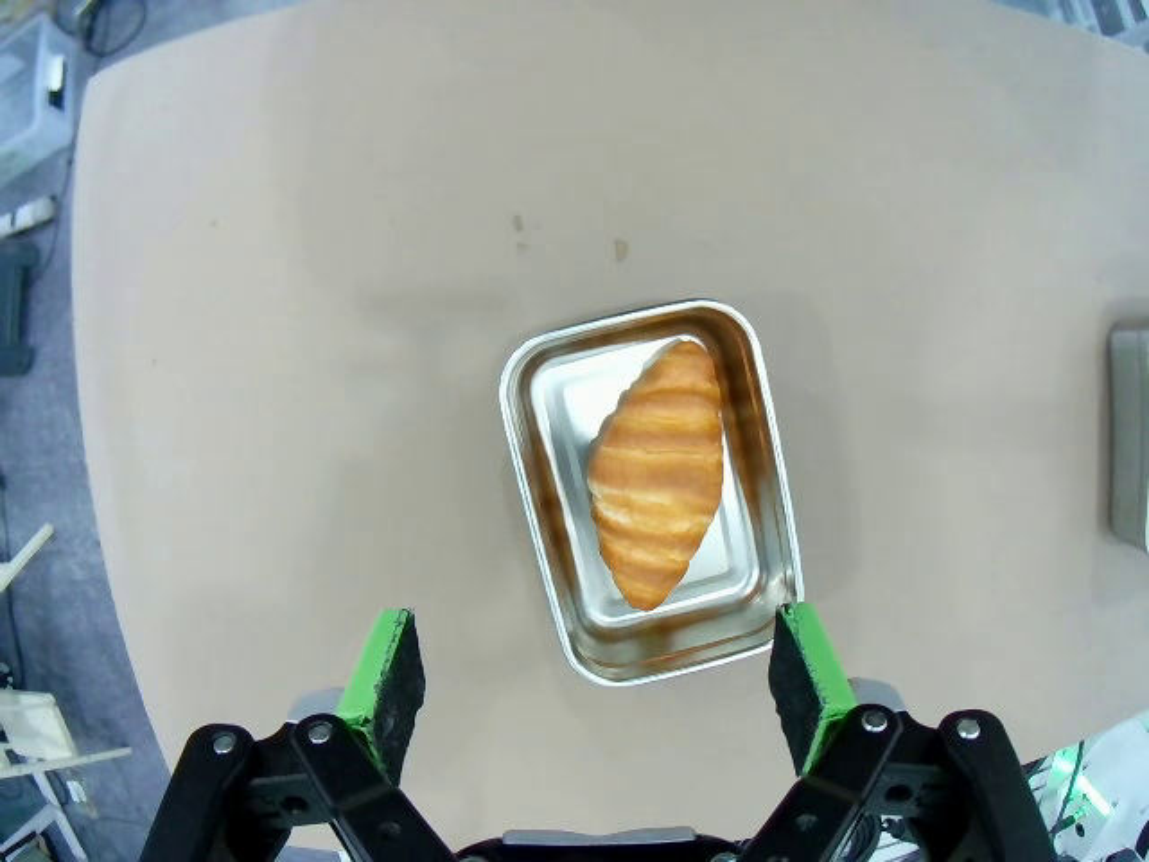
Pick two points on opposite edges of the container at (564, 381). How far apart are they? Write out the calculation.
True size ≈ 20.3 cm
Opposite edges: (615, 317), (699, 668)
Size in pixels = √((699 - 615)² + (668 - 317)²) = 361 px
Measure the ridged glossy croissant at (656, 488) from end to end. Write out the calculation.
True size ≈ 13.2 cm
Opposite edges: (656, 360), (656, 606)
Size in pixels = 606 - 360 = 246 px
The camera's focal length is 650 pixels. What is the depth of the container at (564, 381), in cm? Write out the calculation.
Distance = focal length · true size / size in pixels = 650 · 20.3 / 361 = 36.6 cm
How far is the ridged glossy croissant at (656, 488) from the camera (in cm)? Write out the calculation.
Distance = focal length · true size / size in pixels = 650 · 13.2 / 246 = 34.9 cm
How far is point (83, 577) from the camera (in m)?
1.257
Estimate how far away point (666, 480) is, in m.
0.318
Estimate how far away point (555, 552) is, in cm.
36.1
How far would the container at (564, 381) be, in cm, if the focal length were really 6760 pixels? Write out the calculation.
Distance = focal length · true size / size in pixels = 6760 · 20.3 / 361 = 380.1 cm
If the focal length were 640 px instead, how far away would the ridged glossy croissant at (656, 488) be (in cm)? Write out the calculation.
Distance = focal length · true size / size in pixels = 640 · 13.2 / 246 = 34.3 cm
